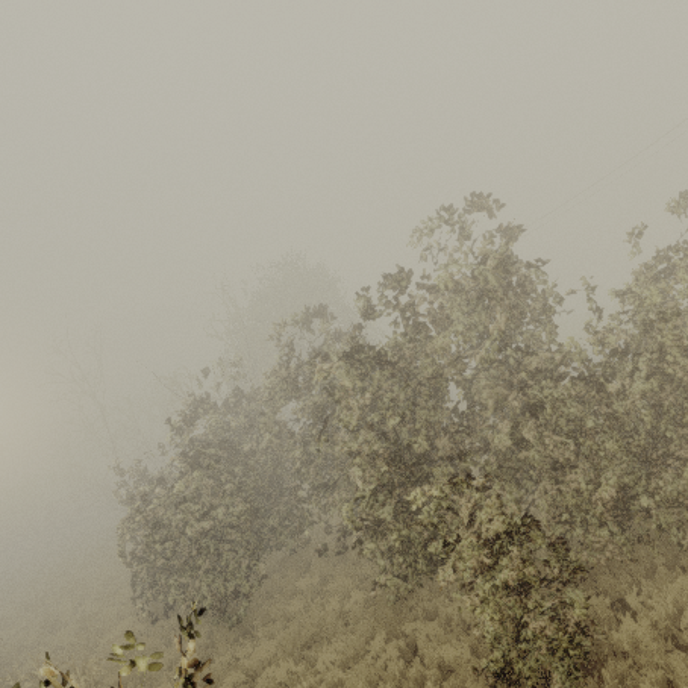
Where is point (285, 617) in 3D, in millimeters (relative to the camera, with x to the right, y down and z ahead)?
(-1360, 6694, 12062)

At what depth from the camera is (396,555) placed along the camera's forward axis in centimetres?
858

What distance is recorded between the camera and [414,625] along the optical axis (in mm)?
8924

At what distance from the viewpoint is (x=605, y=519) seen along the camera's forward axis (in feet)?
25.6

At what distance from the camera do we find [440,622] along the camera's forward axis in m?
9.06

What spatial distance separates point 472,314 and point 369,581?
23.2ft

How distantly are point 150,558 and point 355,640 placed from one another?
27.8 feet

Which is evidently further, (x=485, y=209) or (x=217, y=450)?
(x=217, y=450)

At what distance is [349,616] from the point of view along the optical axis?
10.6 m

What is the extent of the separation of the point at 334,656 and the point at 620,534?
575cm

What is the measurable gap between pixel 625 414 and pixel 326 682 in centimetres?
714

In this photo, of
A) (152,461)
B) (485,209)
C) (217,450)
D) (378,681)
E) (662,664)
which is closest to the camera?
(662,664)

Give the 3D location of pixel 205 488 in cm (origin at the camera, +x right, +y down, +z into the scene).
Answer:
(-341, 365, 1260)

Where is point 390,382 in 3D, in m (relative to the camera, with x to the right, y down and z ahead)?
(0.98, 0.80, 9.83)

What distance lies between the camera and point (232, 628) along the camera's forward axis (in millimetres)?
12339

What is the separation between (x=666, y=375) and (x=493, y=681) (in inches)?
221

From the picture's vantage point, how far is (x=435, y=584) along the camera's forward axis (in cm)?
1023

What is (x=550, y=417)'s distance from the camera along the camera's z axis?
27.1ft

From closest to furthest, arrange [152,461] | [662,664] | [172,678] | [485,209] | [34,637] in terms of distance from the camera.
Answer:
[662,664]
[485,209]
[172,678]
[34,637]
[152,461]

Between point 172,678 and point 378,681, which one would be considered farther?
point 172,678

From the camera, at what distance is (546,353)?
28.1 ft

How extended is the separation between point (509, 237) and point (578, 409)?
4432mm

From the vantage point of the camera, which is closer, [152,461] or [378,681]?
[378,681]
